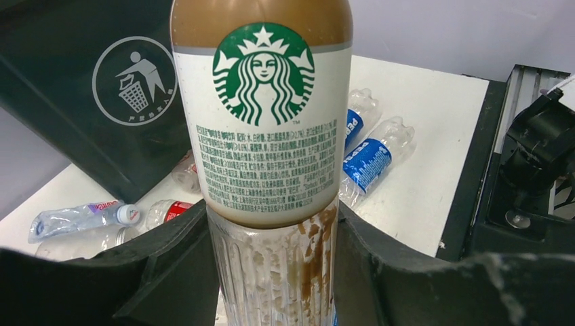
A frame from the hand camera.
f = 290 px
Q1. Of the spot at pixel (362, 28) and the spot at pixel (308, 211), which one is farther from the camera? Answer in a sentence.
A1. I think the spot at pixel (362, 28).

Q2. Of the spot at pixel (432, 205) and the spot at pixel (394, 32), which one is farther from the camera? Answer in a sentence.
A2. I think the spot at pixel (394, 32).

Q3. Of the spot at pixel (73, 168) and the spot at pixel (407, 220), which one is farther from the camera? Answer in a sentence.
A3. I think the spot at pixel (73, 168).

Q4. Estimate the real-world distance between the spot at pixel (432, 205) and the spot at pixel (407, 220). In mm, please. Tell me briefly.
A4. About 48 millimetres apart.

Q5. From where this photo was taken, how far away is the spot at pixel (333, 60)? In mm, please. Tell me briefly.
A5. About 76 millimetres from the camera.

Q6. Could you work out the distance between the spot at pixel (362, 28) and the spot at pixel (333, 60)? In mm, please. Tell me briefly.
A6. Around 750 millimetres.

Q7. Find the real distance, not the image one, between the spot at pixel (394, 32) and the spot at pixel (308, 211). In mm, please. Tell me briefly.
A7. About 734 millimetres.

